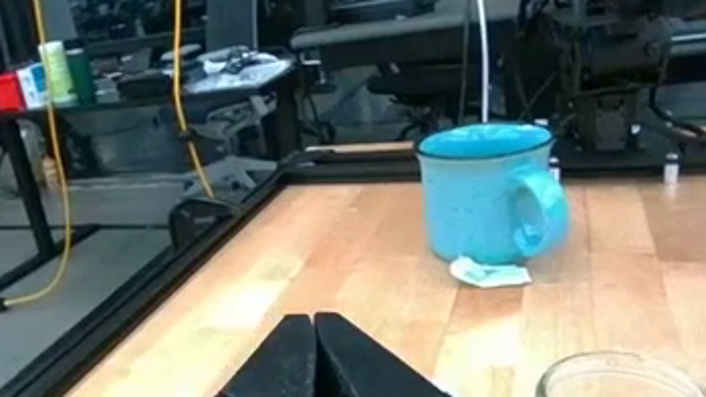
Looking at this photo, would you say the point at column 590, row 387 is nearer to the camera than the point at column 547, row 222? yes
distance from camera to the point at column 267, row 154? 123.5 in
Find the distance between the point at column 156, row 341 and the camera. 18.9 in
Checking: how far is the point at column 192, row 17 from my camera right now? 143.3 in
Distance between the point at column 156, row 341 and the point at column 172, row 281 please 3.6 in
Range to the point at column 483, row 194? 20.6 in
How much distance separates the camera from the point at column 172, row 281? 22.2 in
